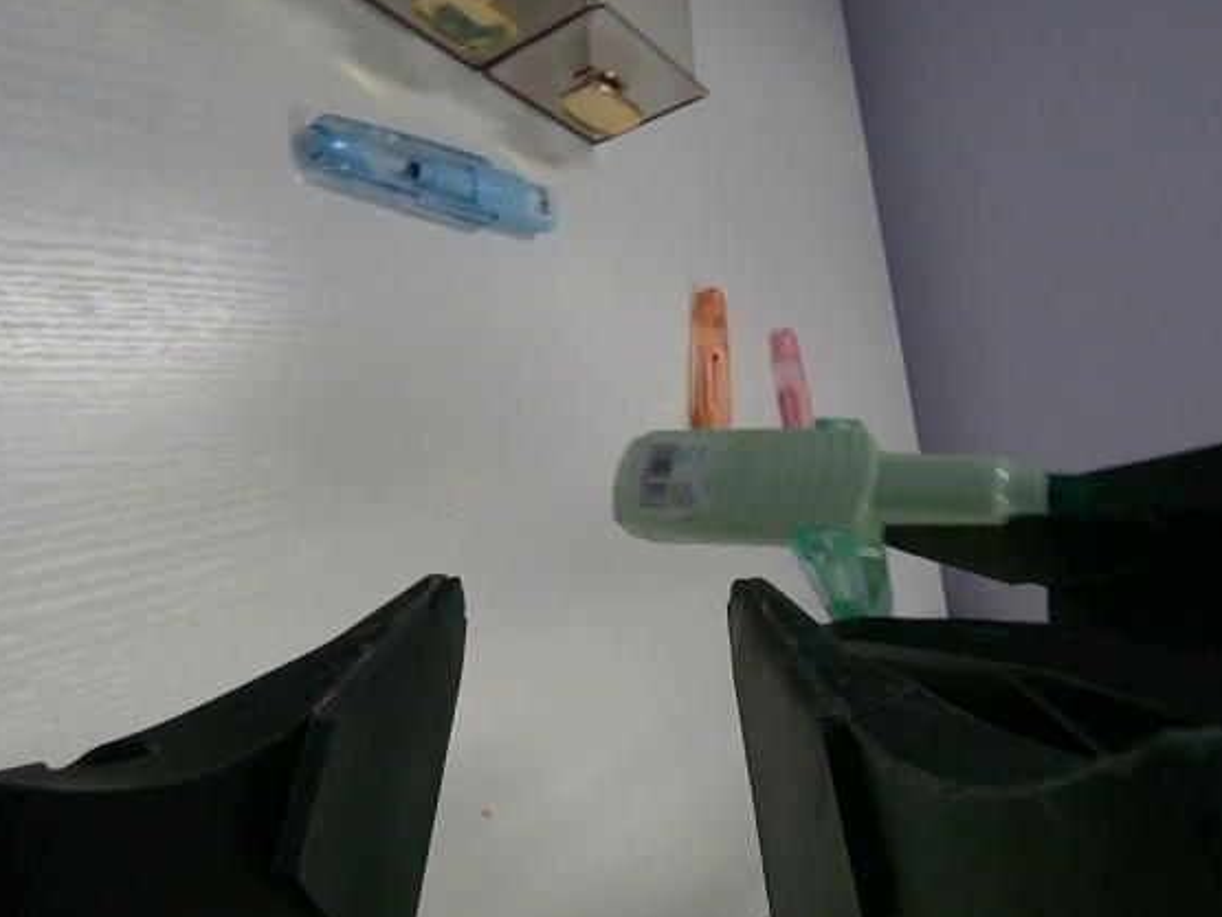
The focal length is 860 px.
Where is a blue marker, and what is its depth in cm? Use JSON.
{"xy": [405, 172], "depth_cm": 31.4}
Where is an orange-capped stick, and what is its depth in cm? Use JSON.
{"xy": [713, 403], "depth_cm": 47.2}
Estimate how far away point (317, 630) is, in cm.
27.2
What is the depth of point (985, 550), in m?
0.19
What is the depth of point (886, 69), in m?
0.82
